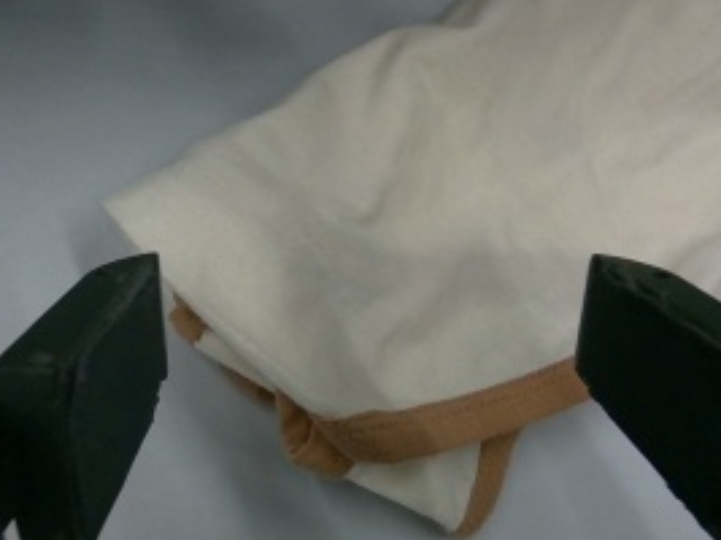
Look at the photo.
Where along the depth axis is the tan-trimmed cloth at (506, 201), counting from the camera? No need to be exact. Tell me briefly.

About 0.20 metres from the camera.

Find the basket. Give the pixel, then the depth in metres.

I can't see the basket here.

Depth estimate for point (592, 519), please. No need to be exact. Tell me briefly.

Roughly 0.16 metres.

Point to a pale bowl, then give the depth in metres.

I'd need a view that shows the pale bowl, and this one doesn't.

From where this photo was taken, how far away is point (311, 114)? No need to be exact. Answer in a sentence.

Point (311, 114) sits about 0.18 metres away.

